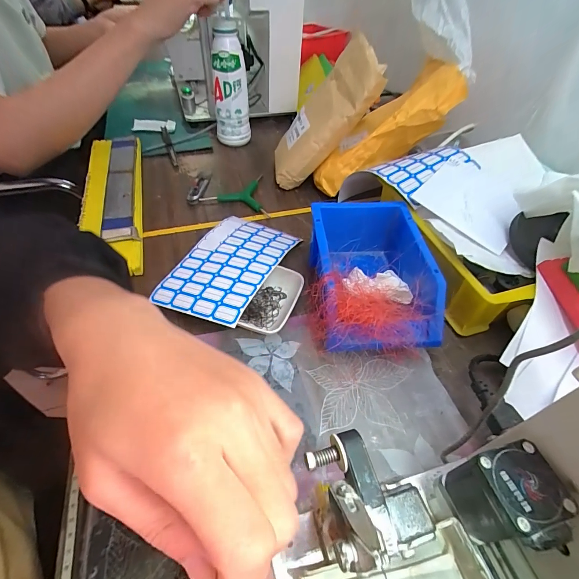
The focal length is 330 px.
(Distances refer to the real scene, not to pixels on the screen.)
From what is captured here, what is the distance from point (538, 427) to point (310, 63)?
976 mm

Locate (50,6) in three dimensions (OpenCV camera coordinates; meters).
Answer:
(-0.830, -0.980, 1.151)

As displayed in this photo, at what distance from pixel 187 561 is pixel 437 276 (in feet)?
1.027

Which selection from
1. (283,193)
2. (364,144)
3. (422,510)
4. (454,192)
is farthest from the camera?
(283,193)

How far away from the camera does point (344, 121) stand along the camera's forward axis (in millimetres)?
486

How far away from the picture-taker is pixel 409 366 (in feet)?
1.189

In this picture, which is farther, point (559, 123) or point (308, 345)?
point (559, 123)

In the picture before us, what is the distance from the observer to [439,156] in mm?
452

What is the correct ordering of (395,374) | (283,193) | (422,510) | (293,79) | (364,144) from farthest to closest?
(293,79)
(283,193)
(364,144)
(395,374)
(422,510)

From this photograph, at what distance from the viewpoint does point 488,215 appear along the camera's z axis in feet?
1.314

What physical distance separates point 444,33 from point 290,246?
1.159ft

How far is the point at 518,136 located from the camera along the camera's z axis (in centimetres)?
44.9

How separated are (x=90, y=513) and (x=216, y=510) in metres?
0.232

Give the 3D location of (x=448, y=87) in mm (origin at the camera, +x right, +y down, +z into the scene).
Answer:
(208, -266, 439)

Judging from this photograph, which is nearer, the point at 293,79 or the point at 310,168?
the point at 310,168

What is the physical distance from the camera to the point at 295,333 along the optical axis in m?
0.378

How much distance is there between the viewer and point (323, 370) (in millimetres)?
353

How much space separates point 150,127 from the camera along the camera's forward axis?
27.78 inches

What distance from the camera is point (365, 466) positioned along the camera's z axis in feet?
0.557

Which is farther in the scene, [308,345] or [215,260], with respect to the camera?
[215,260]

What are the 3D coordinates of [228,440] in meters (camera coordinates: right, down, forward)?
(-0.023, 0.057, 0.125)

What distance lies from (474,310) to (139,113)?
2.585 ft

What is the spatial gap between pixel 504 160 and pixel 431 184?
0.115 metres
